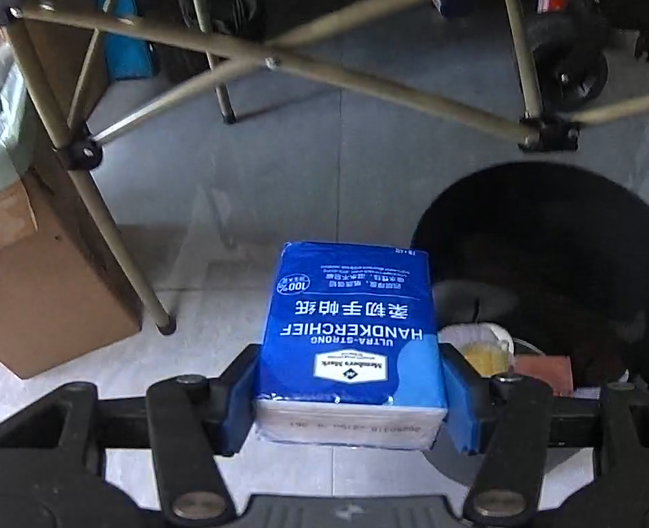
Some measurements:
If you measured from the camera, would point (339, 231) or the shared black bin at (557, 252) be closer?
the shared black bin at (557, 252)
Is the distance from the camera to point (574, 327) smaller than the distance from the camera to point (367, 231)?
yes
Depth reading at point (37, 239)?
around 18.6 in
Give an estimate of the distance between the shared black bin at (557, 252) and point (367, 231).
around 12.2 in
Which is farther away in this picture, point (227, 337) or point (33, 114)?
point (227, 337)
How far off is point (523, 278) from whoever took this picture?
around 20.0 in
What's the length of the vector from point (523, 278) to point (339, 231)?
around 11.6 in
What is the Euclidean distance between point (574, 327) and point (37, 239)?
around 22.7 in
